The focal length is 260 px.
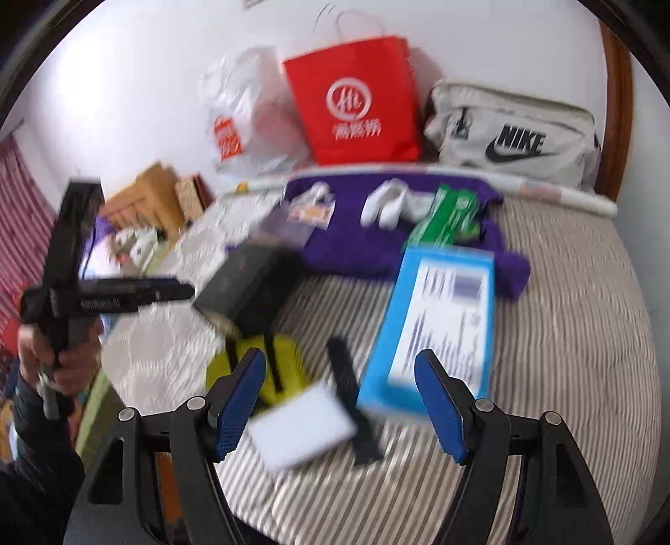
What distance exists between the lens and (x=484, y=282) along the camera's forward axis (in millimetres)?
197

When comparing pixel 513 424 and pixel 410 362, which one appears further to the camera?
pixel 410 362

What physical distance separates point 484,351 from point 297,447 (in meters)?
0.158

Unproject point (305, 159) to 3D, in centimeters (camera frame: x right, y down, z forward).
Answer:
(-7.9, -28.6, 53.5)

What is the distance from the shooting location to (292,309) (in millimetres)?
306

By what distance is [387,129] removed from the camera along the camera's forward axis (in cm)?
41.7

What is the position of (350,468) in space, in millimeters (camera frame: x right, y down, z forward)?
(8, 155, 180)

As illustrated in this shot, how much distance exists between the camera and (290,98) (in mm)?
461

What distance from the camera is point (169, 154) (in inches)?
29.38

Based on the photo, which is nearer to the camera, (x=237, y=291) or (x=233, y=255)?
(x=237, y=291)

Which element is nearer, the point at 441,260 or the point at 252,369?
the point at 252,369

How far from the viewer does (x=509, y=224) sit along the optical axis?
31.7cm

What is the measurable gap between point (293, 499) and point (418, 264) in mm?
243

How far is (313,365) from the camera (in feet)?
0.825

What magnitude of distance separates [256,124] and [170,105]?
51.6 centimetres

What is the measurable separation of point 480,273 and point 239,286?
0.238 m

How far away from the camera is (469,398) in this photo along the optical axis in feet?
0.245

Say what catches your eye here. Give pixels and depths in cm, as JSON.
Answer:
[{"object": "white sponge", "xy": [302, 424], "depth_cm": 18.2}]
